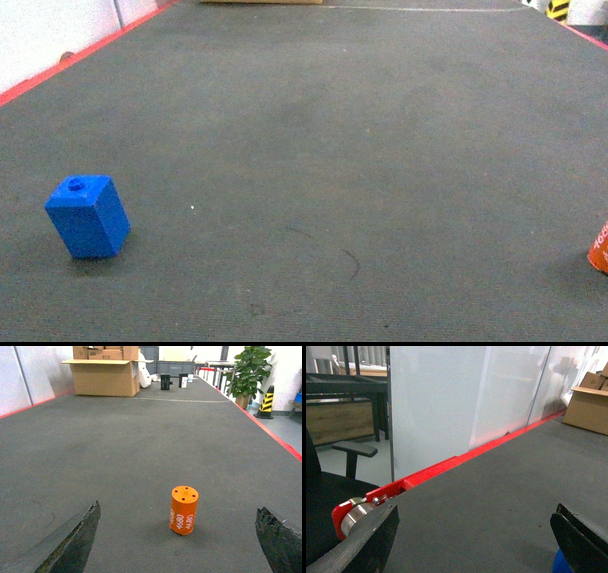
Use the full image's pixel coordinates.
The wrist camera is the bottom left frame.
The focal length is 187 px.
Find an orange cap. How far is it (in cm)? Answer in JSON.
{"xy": [183, 509], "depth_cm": 30.7}
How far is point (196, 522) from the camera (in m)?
0.365
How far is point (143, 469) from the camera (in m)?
0.534
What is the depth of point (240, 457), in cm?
61.3
